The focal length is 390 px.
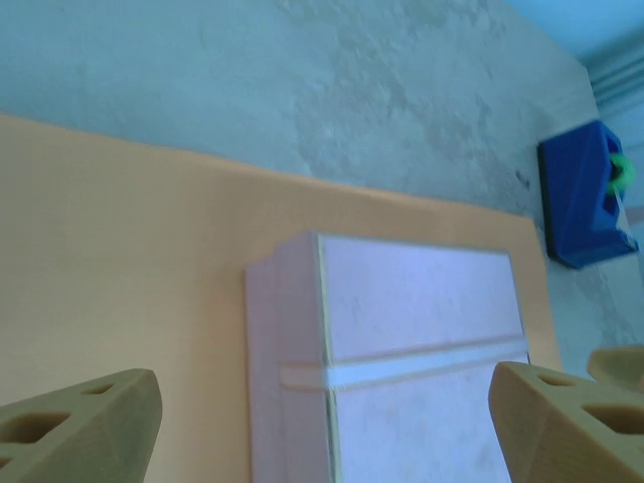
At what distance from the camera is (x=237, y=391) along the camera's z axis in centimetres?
19.4

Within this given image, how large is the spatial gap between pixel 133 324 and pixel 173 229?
4.9 cm

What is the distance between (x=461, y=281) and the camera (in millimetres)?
207

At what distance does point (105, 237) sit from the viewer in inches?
6.92

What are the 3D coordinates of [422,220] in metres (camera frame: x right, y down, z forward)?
(0.083, -0.014, 0.311)

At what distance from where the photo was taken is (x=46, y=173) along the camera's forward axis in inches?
6.62

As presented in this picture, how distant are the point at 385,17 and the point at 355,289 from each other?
0.958 ft

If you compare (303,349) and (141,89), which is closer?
(303,349)

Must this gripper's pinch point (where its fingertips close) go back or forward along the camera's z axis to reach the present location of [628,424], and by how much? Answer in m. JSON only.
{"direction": "back", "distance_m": 0.023}

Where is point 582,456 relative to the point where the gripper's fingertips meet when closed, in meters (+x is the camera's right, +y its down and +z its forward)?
(0.042, 0.001, -0.031)

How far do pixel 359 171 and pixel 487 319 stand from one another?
5.18 inches

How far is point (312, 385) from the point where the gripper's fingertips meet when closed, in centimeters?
6.3

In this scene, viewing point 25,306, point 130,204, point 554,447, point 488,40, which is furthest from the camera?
point 488,40

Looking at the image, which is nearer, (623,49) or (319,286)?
(319,286)

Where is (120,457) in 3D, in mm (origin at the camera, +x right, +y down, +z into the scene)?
(-40, 44, 78)

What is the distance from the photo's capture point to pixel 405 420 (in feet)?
0.539

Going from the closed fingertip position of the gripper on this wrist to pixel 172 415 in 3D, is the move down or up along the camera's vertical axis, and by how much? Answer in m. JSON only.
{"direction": "down", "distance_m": 0.045}

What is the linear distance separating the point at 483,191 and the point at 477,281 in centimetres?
19.0

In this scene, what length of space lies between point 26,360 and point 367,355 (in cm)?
13.3

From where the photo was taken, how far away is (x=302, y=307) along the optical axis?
0.163m

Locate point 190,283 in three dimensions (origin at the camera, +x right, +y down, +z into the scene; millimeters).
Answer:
(-63, 22, 194)

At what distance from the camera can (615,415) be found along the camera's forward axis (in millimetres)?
71

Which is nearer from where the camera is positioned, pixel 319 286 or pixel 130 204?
pixel 319 286

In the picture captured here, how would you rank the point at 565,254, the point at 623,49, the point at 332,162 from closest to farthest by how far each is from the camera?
the point at 332,162
the point at 565,254
the point at 623,49

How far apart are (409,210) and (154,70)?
19.7 cm

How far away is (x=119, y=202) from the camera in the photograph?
18.3cm

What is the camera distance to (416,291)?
0.185 m
